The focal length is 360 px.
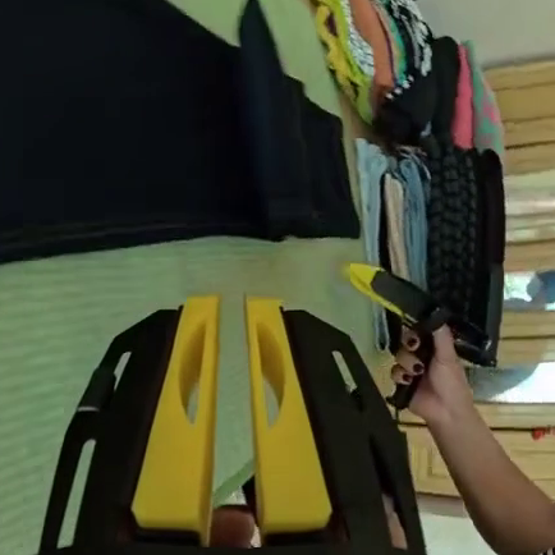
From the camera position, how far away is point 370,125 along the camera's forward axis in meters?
0.91

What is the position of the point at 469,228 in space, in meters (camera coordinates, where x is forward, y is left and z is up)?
(0.746, -0.429, 0.115)

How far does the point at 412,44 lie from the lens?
73.3cm

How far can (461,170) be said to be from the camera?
0.74 m

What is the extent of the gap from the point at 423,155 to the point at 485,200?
172mm

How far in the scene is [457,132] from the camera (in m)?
1.14

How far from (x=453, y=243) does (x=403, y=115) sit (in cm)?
31.0

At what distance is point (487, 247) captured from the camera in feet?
2.44

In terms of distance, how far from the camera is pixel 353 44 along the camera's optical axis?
2.446ft

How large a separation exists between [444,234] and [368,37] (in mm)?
491

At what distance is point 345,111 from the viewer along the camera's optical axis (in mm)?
824

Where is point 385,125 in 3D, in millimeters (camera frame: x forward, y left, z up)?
(809, -261, 361)

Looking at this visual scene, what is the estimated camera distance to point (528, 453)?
5.376 feet

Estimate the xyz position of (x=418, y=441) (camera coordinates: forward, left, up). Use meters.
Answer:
(1.891, -0.849, -0.932)

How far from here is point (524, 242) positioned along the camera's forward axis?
163.7cm
